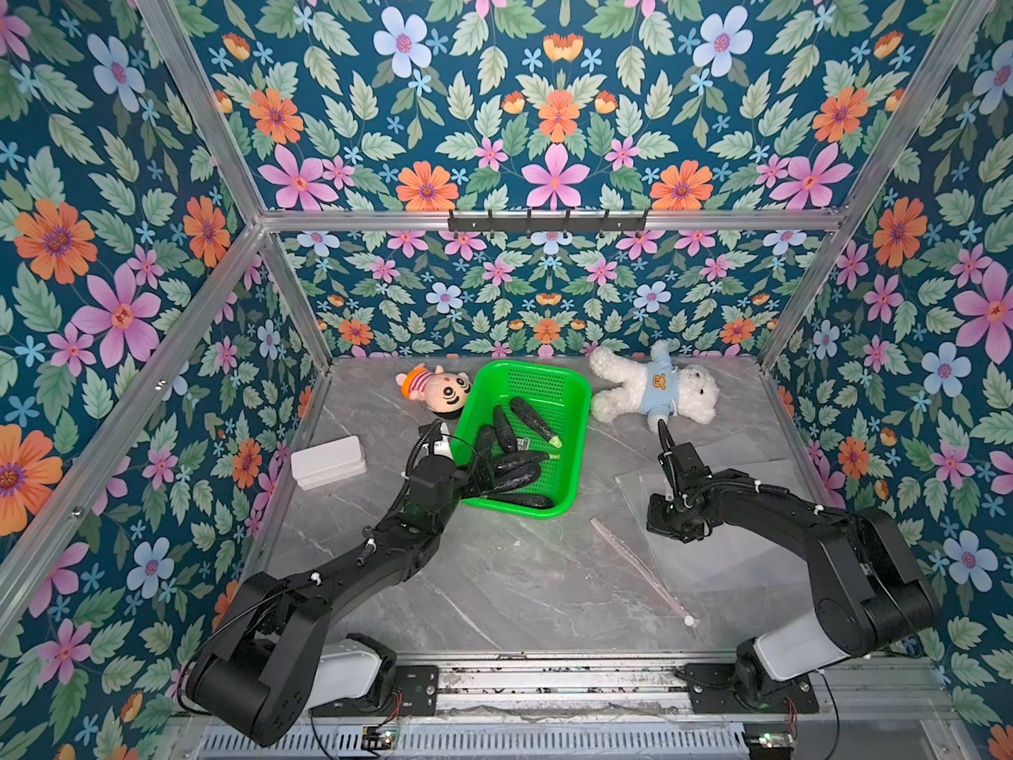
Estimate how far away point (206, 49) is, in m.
0.74
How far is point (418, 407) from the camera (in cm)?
110.9
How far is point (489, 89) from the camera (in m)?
0.77
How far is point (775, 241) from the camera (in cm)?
100.6
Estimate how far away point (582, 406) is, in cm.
101.9
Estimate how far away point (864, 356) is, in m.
0.92
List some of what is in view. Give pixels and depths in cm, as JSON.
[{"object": "clear zip-top bag pink zipper", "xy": [655, 580], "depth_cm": 86.1}]
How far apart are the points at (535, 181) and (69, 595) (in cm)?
95.3
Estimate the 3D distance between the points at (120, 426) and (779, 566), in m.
1.09
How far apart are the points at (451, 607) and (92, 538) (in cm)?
53.2
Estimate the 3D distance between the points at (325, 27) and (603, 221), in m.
0.56
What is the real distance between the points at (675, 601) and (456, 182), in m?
0.89
